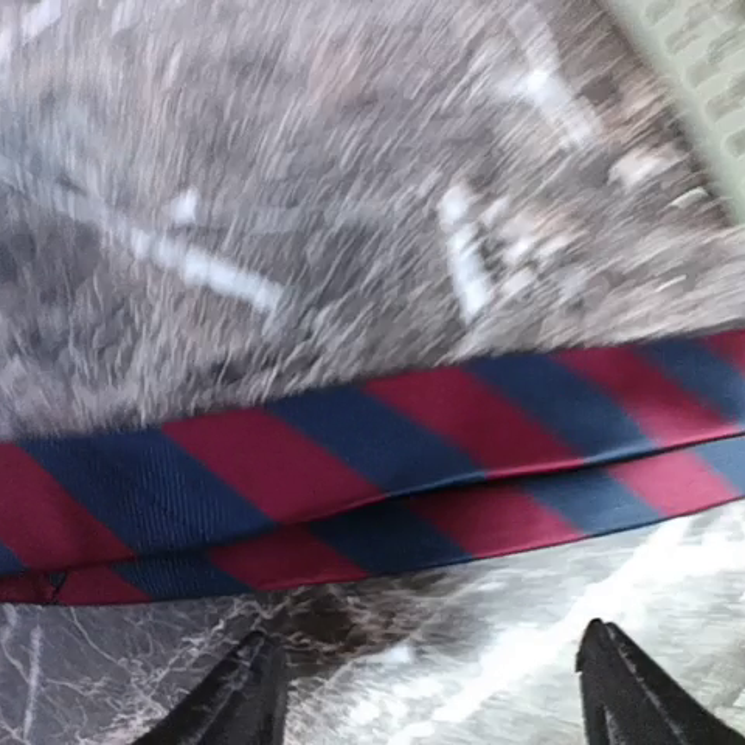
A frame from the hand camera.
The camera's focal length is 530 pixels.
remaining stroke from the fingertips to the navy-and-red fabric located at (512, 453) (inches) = 2.0
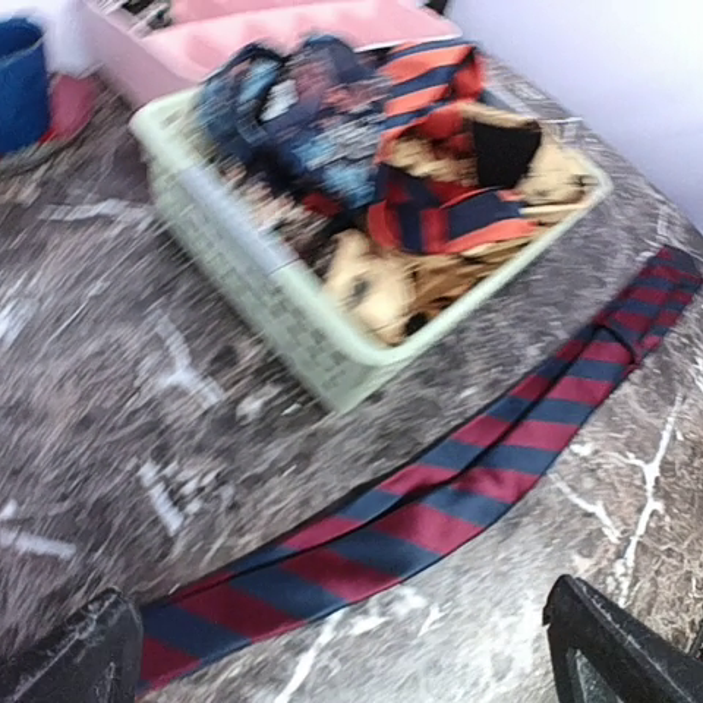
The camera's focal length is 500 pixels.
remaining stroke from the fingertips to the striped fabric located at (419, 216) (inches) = 8.7
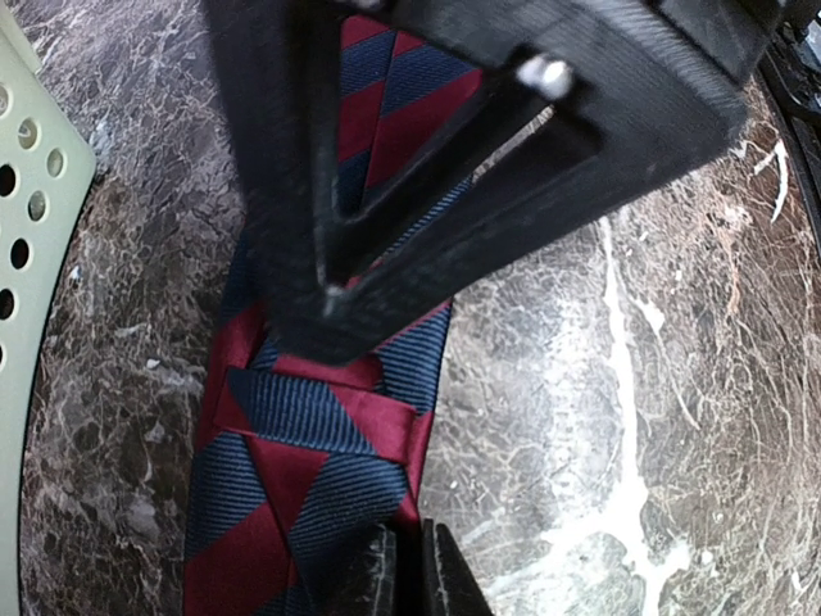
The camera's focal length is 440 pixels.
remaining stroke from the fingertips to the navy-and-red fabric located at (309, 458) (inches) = 0.4
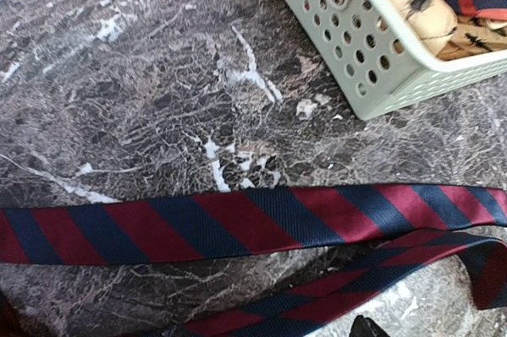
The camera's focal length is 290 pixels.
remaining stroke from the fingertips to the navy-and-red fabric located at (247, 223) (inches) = 2.8
